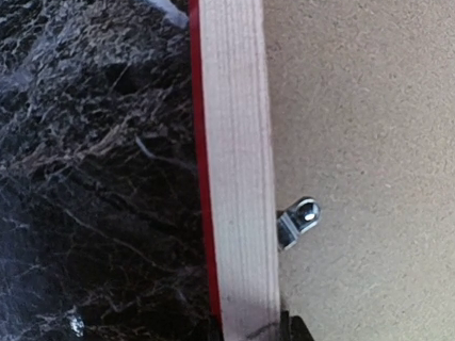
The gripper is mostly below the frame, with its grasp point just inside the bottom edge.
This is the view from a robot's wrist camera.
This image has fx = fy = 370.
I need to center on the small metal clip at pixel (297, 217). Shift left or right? right
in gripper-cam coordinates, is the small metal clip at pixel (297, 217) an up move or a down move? up
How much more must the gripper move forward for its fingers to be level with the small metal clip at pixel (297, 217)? ~0.9 in
